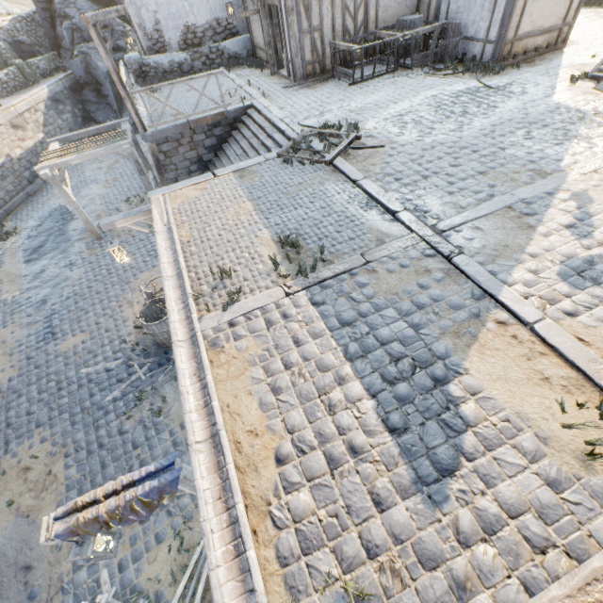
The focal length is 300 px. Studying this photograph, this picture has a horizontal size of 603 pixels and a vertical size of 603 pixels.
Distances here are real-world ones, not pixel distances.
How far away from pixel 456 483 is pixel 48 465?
329 inches

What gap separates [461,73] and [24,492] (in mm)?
16592

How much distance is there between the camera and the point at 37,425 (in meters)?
7.44

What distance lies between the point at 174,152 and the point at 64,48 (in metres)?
19.0

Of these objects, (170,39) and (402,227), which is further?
(170,39)

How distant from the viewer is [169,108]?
1186 cm

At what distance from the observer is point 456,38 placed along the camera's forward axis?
9.73 meters

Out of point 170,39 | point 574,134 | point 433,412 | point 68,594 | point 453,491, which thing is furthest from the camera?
point 170,39

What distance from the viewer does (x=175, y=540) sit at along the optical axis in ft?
18.3

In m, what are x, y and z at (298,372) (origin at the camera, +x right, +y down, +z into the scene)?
(-0.04, 0.90, 3.80)

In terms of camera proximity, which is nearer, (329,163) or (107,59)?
(329,163)

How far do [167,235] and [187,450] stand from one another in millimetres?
4637

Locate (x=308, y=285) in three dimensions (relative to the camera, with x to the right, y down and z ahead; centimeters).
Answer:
(11, -24, 473)

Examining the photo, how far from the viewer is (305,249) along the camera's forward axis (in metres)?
5.37

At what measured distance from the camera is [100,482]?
6.39m

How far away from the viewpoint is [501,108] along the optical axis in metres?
7.93

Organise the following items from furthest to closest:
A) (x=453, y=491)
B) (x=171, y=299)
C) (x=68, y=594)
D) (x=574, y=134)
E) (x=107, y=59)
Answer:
(x=107, y=59), (x=574, y=134), (x=68, y=594), (x=171, y=299), (x=453, y=491)

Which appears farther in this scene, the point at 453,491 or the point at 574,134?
the point at 574,134

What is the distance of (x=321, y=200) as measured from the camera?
6.32m

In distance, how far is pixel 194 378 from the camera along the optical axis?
3932 millimetres

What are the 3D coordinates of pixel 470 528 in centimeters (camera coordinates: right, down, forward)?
(147, 198, 263)

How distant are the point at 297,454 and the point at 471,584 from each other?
68.1 inches

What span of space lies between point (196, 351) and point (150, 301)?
483 centimetres
